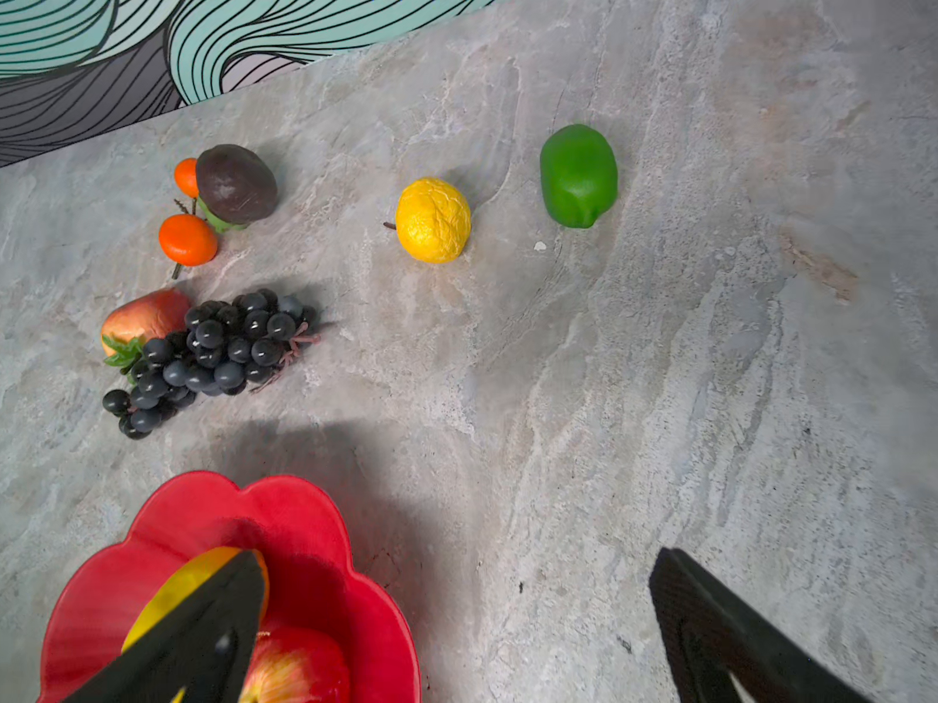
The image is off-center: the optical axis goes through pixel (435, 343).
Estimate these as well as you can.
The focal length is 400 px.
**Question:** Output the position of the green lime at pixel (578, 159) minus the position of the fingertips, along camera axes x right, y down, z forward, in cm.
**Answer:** (7.9, -16.2, 15.9)

